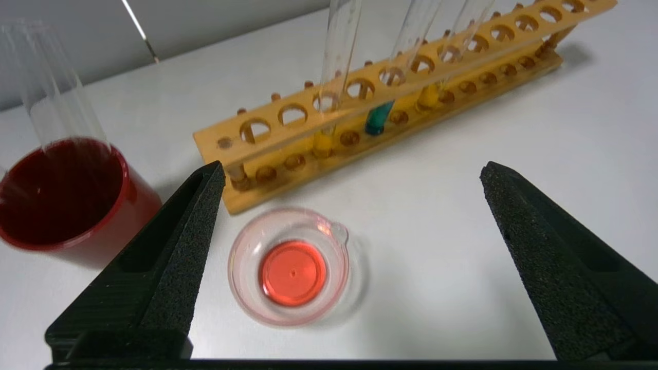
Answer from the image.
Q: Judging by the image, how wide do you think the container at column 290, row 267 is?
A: 4.0 inches
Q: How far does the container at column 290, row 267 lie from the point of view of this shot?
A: 11.2 inches
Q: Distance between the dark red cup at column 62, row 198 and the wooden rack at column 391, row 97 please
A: 10.4 inches
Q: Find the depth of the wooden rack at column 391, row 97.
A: 10.6 inches
